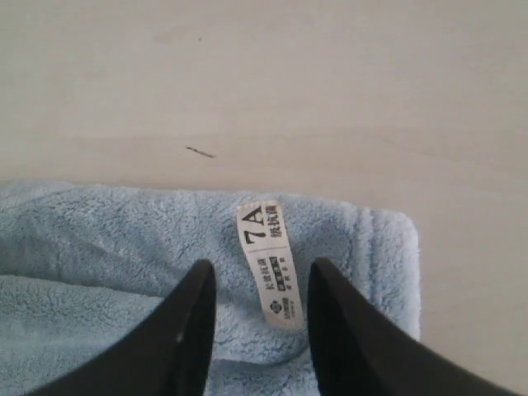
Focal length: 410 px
[request] For my depth test, please say which of the white care tag near (262,235) and the towel near (92,255) is the farther object.
[reply] towel
[request] real length of the white care tag near (262,235), in inches?
[reply] 2.3
[request] What's the as-the-crow-flies distance from the white care tag near (262,235) to the towel near (92,255), in inches?
[reply] 4.0
